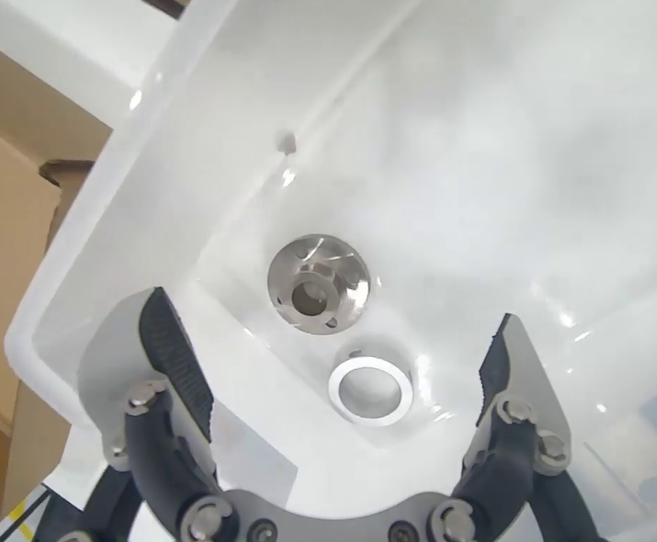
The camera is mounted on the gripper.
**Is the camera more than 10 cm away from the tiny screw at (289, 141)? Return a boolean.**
true

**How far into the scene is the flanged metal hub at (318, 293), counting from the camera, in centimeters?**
18 cm

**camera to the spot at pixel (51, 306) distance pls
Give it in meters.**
0.11 m

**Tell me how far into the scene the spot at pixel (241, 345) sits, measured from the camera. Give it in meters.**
0.22 m

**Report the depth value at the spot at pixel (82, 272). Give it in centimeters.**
11 cm

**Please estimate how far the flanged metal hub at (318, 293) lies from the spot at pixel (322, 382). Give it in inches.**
3 in

